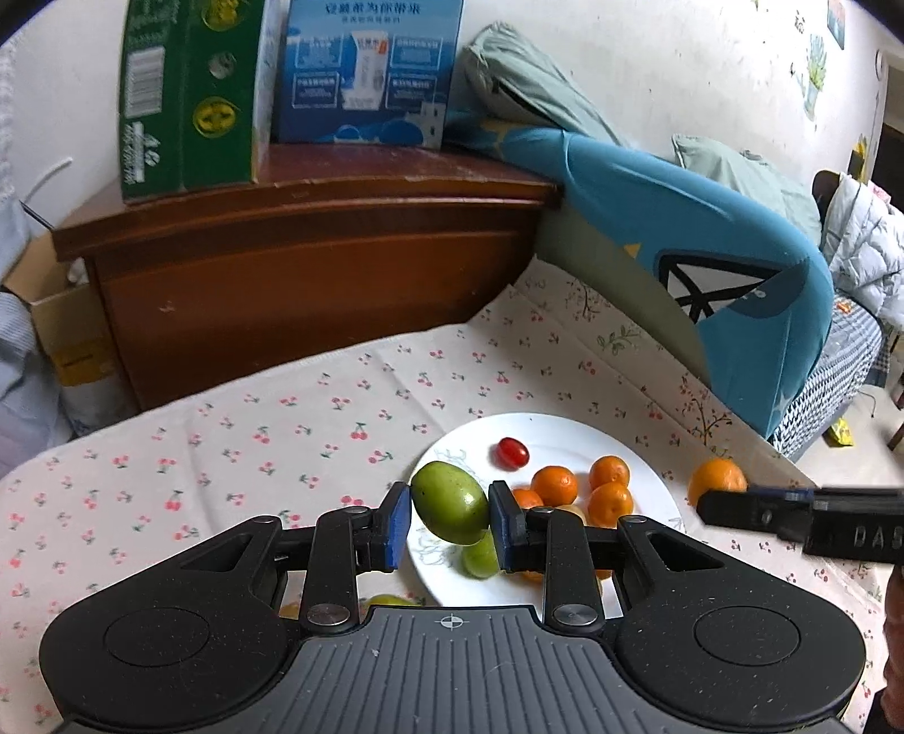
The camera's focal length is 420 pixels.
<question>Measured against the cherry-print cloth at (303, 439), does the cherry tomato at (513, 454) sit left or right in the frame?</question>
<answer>Right</answer>
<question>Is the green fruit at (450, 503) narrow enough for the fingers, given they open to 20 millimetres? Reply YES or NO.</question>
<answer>NO</answer>
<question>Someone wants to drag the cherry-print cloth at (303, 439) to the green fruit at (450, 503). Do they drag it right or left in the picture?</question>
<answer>Right</answer>
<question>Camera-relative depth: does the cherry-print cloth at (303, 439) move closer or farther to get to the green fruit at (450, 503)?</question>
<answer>Closer</answer>
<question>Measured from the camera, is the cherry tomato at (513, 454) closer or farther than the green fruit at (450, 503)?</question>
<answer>Farther</answer>
